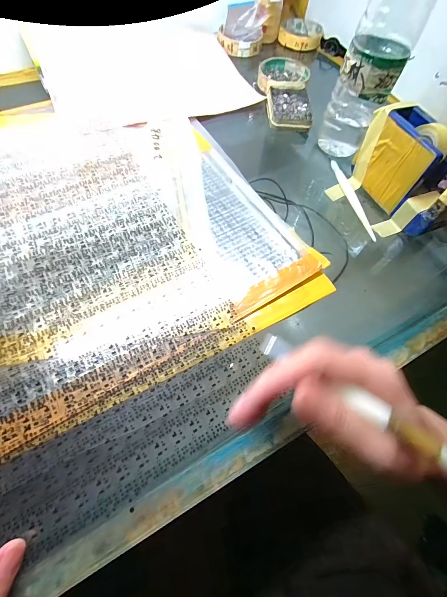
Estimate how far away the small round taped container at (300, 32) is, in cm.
55.2
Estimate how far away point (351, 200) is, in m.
0.338
